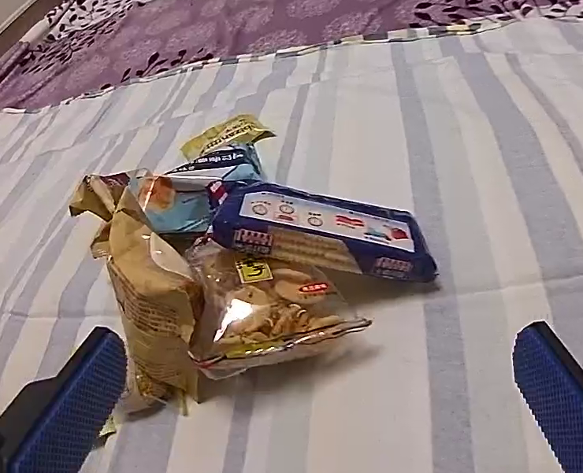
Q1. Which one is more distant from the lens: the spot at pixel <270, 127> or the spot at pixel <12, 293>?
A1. the spot at pixel <270, 127>

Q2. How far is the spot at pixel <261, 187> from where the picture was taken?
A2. 24.7 centimeters

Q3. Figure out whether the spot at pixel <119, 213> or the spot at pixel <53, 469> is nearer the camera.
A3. the spot at pixel <53, 469>

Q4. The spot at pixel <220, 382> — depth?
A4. 24.6 centimeters

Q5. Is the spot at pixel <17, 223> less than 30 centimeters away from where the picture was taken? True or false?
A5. false

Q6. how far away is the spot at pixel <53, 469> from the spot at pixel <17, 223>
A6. 42.3 centimeters

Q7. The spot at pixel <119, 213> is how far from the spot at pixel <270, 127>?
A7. 19.6 centimeters

